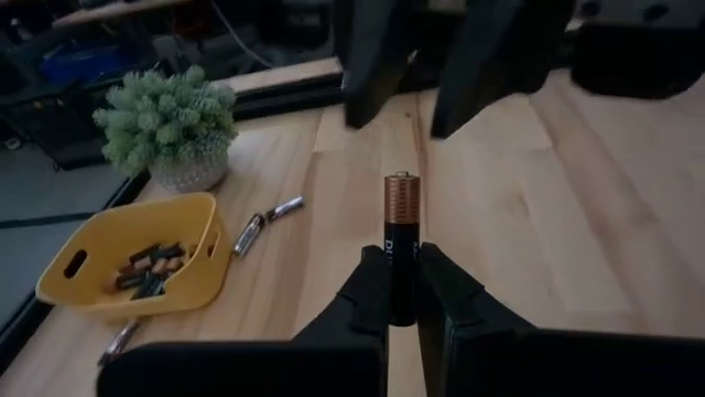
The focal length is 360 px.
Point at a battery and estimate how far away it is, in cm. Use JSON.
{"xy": [402, 183], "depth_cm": 9.5}
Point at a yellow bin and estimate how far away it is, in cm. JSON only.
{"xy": [180, 220], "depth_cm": 36.4}
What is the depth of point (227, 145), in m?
0.421
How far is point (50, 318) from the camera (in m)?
0.359
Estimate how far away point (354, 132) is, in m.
0.476
